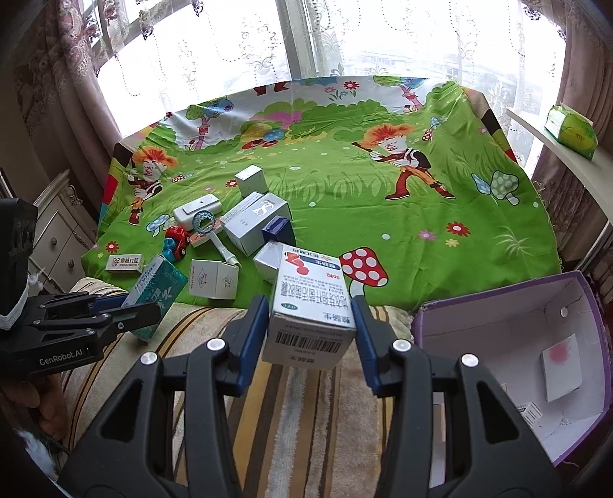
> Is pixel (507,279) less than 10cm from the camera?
No
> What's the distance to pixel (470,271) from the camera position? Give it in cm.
Approximately 22.8cm
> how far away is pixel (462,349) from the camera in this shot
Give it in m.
Approximately 0.192m
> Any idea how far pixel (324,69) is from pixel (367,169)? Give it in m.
Approximately 0.406m
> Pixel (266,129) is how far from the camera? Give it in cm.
Approximately 56.8cm
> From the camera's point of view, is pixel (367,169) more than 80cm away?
No
